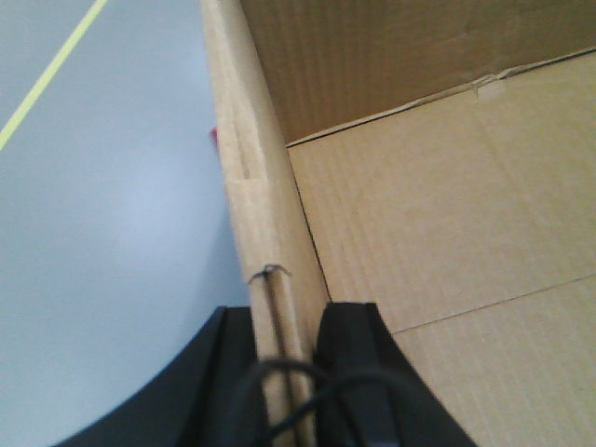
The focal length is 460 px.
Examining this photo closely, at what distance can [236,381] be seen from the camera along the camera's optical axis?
0.083 metres

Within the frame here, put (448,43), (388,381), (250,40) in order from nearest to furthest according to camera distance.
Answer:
1. (388,381)
2. (250,40)
3. (448,43)

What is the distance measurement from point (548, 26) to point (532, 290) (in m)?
0.174

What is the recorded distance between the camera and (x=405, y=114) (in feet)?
1.109

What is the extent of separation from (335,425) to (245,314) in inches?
1.37

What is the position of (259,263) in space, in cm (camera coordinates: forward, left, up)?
(9.1, 0.5, -1.2)

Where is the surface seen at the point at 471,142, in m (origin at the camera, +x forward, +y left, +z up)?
(0.322, -0.129, 0.043)

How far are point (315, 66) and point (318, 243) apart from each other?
0.112 metres

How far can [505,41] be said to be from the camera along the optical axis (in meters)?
0.309

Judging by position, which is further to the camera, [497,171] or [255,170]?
[497,171]

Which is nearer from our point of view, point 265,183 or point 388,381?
point 388,381

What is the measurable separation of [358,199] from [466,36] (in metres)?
0.124

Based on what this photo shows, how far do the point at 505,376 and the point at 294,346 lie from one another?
22.1 cm

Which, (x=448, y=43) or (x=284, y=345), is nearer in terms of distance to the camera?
(x=284, y=345)

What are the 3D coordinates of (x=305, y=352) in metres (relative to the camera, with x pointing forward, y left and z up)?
(0.090, -0.004, -0.029)

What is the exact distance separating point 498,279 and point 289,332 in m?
0.233

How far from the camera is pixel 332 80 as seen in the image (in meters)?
0.293

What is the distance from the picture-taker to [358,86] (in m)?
0.305

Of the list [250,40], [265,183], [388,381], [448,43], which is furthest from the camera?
[448,43]

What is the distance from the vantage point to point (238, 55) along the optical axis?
0.132 m

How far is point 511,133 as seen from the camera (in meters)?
0.321

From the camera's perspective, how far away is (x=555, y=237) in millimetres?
287

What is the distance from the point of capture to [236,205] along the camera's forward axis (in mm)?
99
